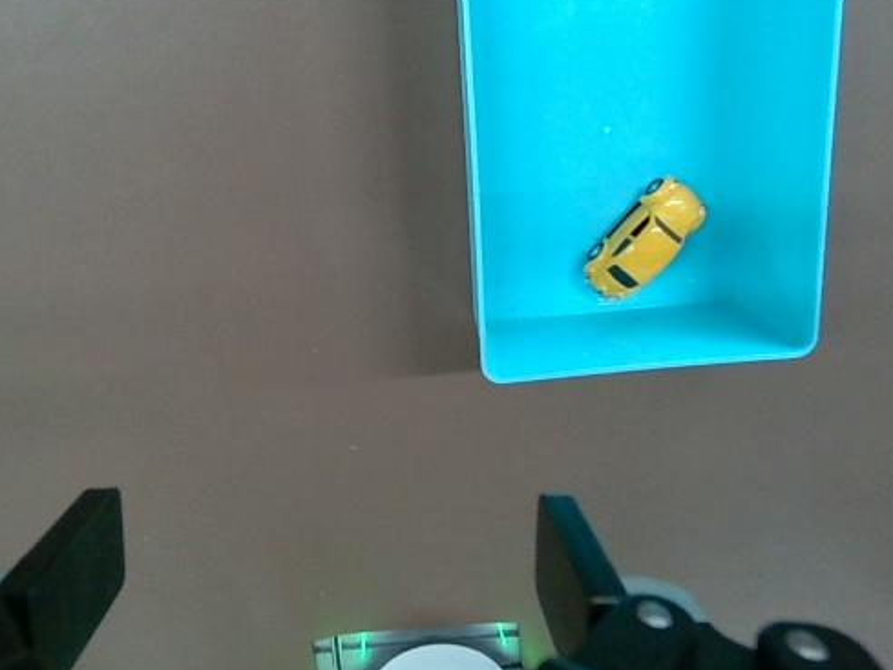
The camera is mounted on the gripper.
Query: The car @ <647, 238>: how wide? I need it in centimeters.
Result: 4.9 cm
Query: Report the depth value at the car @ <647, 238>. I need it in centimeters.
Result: 54.0 cm
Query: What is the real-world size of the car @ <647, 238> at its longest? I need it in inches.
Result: 4.1 in
